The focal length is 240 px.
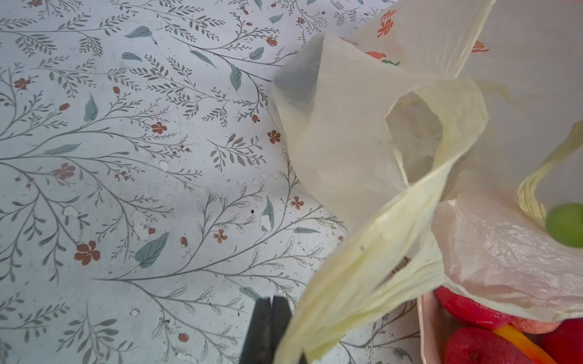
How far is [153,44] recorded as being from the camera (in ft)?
0.92

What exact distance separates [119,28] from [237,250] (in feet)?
0.94

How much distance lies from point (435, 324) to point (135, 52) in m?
0.41

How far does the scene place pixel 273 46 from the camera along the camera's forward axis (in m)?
0.34

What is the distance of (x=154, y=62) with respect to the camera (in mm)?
272

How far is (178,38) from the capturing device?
0.962 ft

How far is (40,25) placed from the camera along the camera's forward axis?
24.9cm

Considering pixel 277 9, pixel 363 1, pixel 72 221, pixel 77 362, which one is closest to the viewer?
pixel 77 362

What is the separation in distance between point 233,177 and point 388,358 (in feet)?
0.71

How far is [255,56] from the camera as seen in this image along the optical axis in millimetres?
319

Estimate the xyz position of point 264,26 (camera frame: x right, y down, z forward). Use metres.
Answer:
(-0.041, -0.213, 0.343)

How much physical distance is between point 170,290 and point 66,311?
0.07 meters

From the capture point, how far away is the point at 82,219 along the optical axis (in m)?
0.20

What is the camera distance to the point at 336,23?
38.8 centimetres

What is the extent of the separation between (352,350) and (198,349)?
0.442 ft

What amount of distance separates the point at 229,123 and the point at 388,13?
7.25 inches

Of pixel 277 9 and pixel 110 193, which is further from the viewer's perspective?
pixel 277 9

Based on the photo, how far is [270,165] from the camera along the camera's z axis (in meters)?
0.27

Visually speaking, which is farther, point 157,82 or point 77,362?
point 157,82

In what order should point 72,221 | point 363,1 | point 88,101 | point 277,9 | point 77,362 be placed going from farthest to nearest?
point 363,1
point 277,9
point 88,101
point 72,221
point 77,362

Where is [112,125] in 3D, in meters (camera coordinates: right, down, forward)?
(-0.183, -0.055, 0.235)

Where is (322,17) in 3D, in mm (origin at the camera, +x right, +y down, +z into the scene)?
(49, -248, 384)

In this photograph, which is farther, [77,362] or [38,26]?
[38,26]
